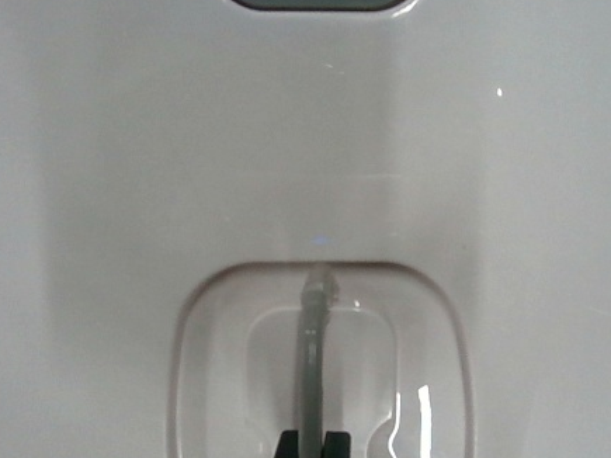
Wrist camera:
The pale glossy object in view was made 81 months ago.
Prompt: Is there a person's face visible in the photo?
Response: No, there isn't one.

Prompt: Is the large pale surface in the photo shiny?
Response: Yes

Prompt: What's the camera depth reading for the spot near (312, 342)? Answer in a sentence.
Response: The spot near (312, 342) is at a depth of 0.165 m.

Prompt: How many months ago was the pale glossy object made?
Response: It was made 81 months ago.

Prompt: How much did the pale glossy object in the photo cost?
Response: The photo can't tell us what it cost.

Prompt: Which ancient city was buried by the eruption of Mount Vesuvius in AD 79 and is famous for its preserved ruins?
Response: The city was Pompeii.

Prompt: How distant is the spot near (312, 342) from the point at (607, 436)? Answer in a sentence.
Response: Taking depth into account, the point at (607, 436) and the spot near (312, 342) are 0.100 m apart.

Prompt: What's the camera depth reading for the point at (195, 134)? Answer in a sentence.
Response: The estimated depth of the point at (195, 134) from the camera is 0.173 m.

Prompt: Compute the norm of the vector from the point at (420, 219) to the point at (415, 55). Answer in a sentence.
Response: A string stretched from the point at (420, 219) to the point at (415, 55) would measure 0.048 m.

